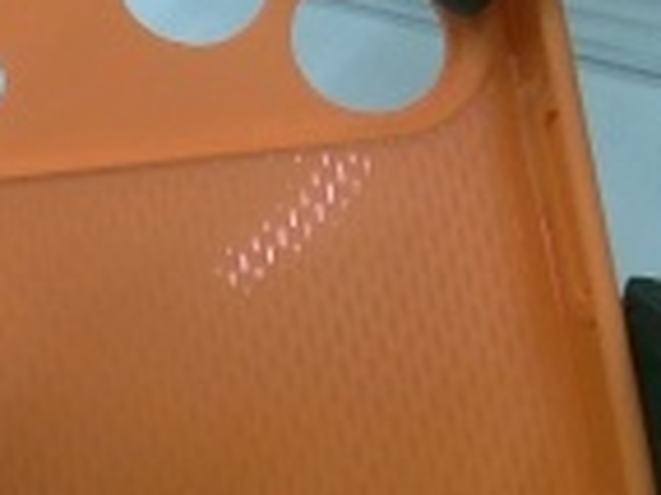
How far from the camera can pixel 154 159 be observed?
93 mm

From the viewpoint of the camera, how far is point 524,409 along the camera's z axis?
0.313ft

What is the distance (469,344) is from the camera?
3.76 inches

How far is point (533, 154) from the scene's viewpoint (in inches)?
3.88

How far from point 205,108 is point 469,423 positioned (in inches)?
1.48

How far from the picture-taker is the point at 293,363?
0.092 metres

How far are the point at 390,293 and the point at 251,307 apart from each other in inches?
0.50

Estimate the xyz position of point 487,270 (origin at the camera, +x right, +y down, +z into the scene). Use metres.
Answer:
(0.014, 0.002, 0.097)

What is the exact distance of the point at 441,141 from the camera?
9.8 centimetres

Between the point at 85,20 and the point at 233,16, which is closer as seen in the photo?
the point at 85,20

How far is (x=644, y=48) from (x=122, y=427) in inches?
7.88

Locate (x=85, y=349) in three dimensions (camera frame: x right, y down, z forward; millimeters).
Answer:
(-22, 9, 88)

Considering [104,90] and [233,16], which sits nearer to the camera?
[104,90]

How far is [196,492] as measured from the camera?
88 millimetres

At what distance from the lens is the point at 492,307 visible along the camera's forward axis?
0.316 feet

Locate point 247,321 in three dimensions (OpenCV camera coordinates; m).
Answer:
(-0.008, 0.007, 0.092)

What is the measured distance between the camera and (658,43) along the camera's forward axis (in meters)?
0.255

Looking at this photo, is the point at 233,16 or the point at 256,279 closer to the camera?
the point at 256,279

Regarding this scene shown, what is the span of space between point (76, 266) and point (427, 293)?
1.27 inches

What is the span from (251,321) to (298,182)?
1.4 cm
